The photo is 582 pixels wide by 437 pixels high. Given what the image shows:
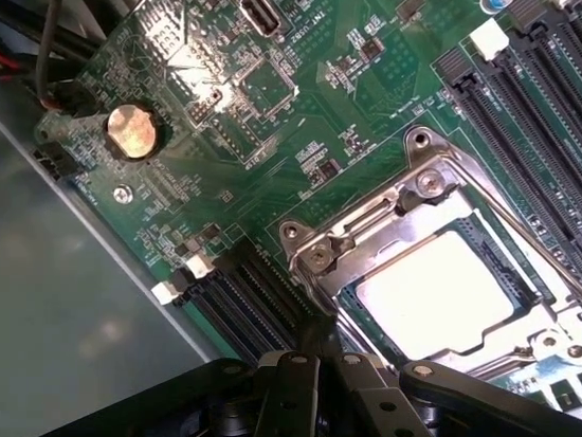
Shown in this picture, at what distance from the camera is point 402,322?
151 millimetres

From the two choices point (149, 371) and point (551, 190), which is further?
point (149, 371)

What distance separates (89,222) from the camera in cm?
16.8

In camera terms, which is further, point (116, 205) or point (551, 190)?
point (116, 205)

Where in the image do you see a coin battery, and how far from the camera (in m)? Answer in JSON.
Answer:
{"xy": [132, 131], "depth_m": 0.150}

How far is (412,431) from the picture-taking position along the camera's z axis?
0.251ft

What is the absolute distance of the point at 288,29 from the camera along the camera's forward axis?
132 mm

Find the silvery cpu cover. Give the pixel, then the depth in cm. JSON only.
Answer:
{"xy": [407, 214], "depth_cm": 13.8}

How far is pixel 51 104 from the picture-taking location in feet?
0.435

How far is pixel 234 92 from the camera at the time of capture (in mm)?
143

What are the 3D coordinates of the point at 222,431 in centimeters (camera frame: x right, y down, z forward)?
(-1.6, 5.0, 9.8)

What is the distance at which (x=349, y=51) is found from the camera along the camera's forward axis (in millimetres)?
131

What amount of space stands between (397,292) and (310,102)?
7.2 cm

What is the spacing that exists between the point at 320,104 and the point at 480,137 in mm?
52

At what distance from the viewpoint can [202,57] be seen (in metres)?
0.141

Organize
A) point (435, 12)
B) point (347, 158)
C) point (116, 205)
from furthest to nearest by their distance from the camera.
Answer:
point (116, 205)
point (347, 158)
point (435, 12)

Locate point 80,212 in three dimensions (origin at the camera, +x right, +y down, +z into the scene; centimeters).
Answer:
(-8.6, -0.3, 16.7)

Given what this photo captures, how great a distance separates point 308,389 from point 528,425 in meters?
0.043

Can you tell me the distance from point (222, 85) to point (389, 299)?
96mm
